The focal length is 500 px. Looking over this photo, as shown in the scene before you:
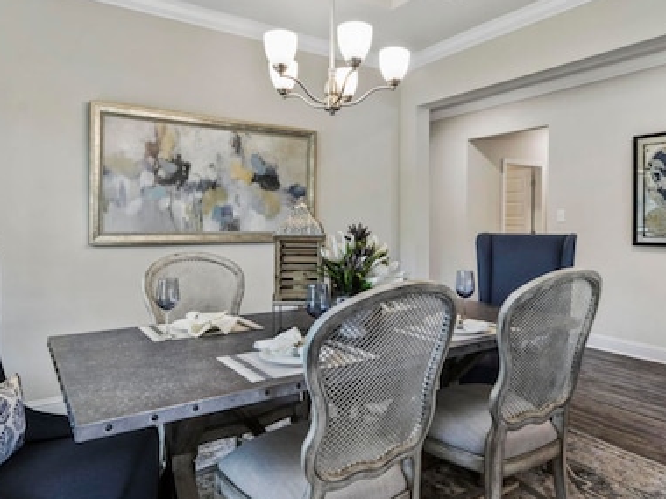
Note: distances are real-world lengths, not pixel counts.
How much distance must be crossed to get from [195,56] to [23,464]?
291 cm

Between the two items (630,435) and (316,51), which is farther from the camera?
(316,51)

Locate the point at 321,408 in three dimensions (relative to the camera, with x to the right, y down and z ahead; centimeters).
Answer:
(-3, 37, 118)

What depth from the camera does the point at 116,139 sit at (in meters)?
3.25

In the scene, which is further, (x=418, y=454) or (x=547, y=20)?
(x=547, y=20)

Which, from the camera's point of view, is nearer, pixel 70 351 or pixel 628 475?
pixel 70 351

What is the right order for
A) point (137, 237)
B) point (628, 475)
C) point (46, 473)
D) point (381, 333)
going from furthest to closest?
1. point (137, 237)
2. point (628, 475)
3. point (46, 473)
4. point (381, 333)

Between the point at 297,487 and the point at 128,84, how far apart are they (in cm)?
292

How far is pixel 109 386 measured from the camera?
4.48 ft

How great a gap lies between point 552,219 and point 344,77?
11.7 feet

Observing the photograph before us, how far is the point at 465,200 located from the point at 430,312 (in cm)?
538

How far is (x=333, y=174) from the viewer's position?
4247 mm

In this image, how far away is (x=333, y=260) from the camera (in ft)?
6.36

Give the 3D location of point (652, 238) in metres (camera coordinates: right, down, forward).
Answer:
(2.81, -0.10, 4.31)

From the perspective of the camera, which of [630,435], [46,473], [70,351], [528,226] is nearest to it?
[46,473]

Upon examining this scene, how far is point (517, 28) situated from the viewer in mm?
3612

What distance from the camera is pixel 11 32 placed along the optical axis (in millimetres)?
2963

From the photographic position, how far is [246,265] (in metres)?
3.79

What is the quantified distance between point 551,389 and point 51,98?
10.4 ft

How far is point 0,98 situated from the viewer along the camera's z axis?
294 centimetres

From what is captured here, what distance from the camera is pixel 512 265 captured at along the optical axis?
2.77m

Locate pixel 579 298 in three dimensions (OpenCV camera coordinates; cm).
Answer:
(82, 16, 165)

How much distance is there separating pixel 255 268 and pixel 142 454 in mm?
2298
